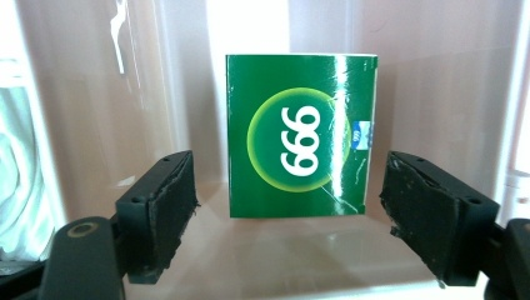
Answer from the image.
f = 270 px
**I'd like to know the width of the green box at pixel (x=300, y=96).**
Around 7 cm across.

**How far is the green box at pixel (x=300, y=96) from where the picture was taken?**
That's 13 cm.

